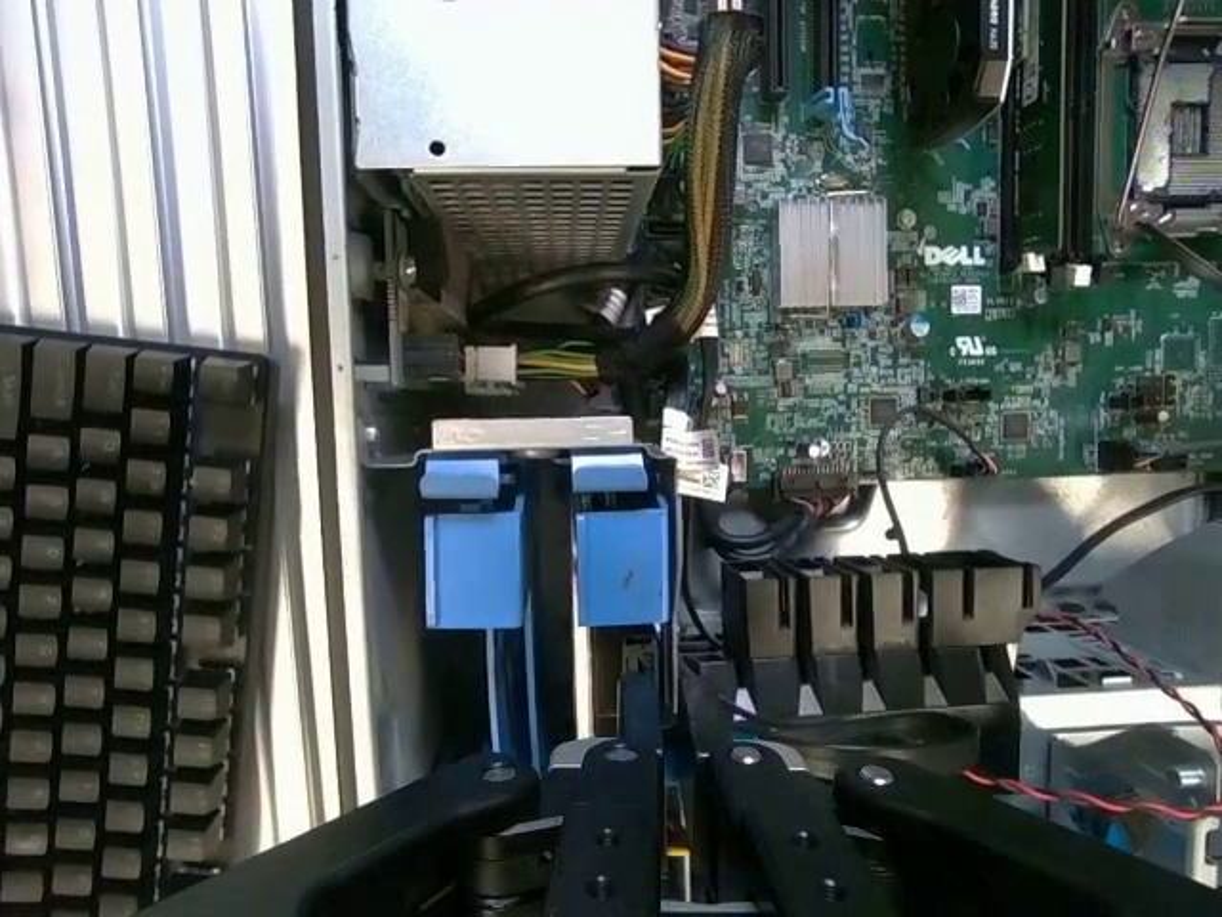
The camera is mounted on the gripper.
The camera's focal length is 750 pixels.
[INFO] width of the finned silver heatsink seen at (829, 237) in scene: 4.3 centimeters
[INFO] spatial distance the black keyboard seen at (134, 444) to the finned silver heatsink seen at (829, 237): 28.1 centimeters
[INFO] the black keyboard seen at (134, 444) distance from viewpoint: 28.3 centimeters
